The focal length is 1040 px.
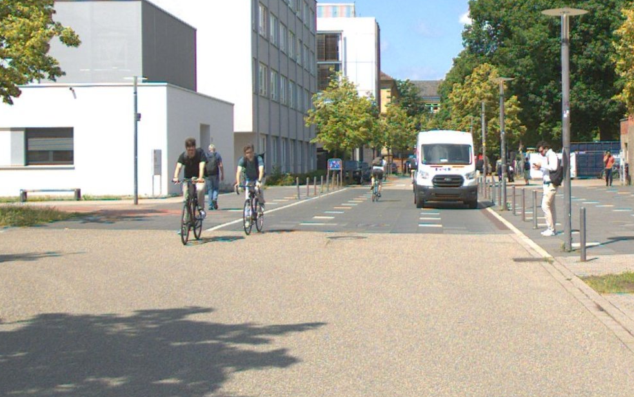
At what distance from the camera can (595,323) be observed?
9423 millimetres

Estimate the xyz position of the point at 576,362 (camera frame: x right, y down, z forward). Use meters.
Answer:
(1.95, 1.19, 7.77)

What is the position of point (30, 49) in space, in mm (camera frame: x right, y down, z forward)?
(-6176, -3087, 23267)

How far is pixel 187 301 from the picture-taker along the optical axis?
437 inches

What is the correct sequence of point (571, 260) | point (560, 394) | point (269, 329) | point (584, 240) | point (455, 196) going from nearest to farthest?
1. point (560, 394)
2. point (269, 329)
3. point (571, 260)
4. point (584, 240)
5. point (455, 196)

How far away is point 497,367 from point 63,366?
123 inches

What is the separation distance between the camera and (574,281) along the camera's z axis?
1278 centimetres

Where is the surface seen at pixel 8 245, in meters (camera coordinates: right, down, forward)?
(-5.28, 0.76, 18.64)

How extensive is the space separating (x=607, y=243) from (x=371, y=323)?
9159mm

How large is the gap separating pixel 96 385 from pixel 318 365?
61.8 inches

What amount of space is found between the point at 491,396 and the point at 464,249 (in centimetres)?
1061

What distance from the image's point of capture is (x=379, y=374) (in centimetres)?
743

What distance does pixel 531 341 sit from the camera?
8632mm

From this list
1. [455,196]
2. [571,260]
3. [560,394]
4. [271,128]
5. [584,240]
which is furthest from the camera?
[271,128]

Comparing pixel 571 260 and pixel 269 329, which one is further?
pixel 571 260

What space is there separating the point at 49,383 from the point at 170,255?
9055 mm

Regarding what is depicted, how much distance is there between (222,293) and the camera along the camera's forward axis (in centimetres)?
1172

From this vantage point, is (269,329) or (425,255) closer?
(269,329)

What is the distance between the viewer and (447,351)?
8.20m

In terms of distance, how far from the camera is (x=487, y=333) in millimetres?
8936

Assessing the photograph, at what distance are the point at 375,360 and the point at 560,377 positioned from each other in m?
1.41

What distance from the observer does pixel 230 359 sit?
7956 mm

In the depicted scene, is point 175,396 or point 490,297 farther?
point 490,297
